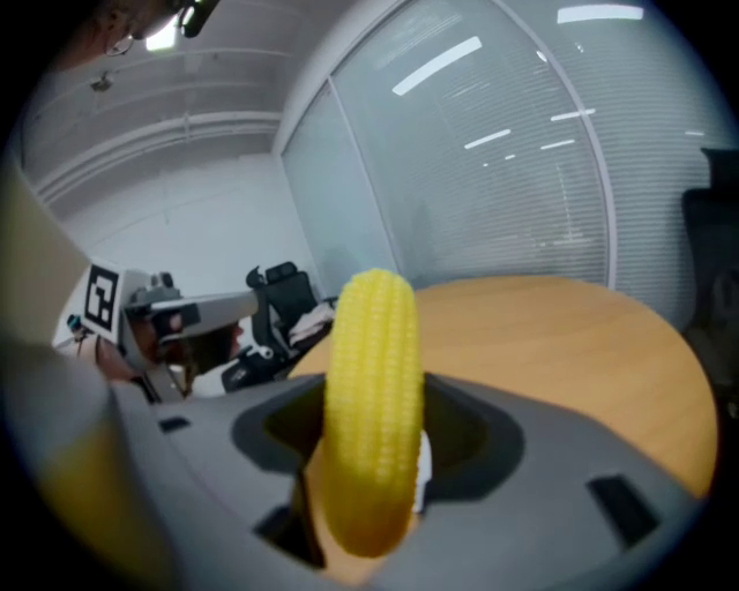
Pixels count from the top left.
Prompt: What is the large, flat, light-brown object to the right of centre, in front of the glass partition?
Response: A round wooden table

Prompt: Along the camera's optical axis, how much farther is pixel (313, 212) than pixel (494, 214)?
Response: I'd say 94.8 cm.

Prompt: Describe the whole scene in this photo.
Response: A gripper with grey fingers holds a yellow corn cob in an office-like room with a round wooden table. Behind the table are glass partitions with blinds, and a black office chair stands by the white wall. On the left is some equipment with a black-and-white square marker on it.

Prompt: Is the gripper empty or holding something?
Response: Holding something

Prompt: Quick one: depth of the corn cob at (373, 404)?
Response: That's 8.6 cm.

